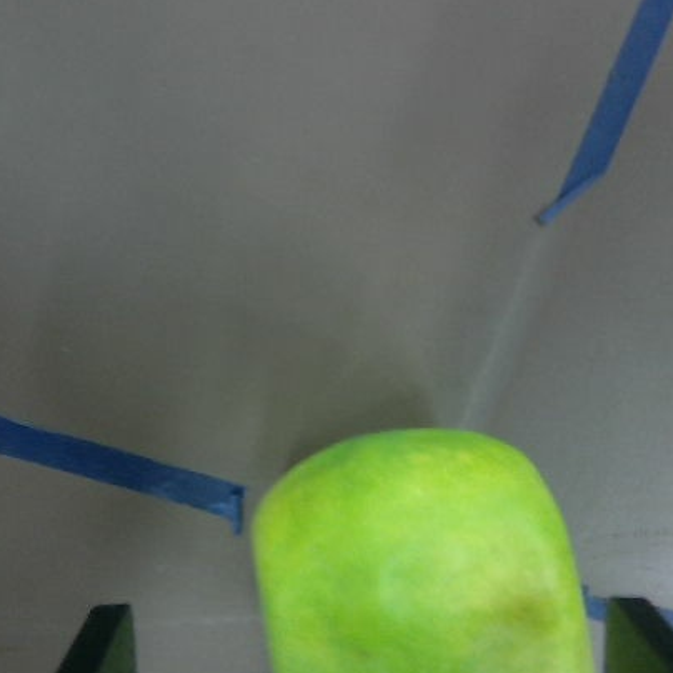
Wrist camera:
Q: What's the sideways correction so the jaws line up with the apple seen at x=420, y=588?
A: Right by 1.3 cm
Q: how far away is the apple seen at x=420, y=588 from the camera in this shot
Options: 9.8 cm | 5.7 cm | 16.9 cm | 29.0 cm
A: 16.9 cm
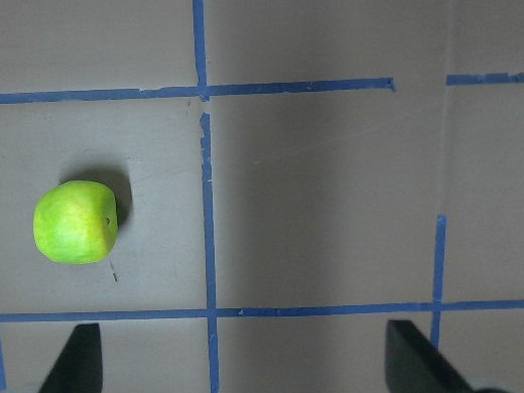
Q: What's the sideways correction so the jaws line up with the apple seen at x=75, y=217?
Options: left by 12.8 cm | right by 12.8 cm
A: left by 12.8 cm
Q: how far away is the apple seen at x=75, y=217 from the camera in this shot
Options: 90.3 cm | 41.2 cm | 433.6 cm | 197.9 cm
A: 41.2 cm
